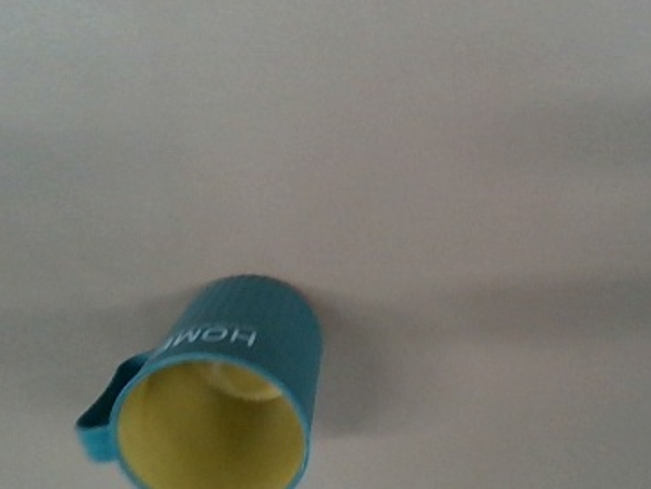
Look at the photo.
The depth at the cup at (223, 395) is 39.4 cm.
The depth at the point at (270, 455) is 34.0 cm.
The depth at the point at (207, 441) is 35.7 cm.
The depth at the point at (351, 268) is 36.5 cm.
The depth at the point at (575, 330) is 36.3 cm.
The depth at the point at (364, 86) is 33.3 cm.
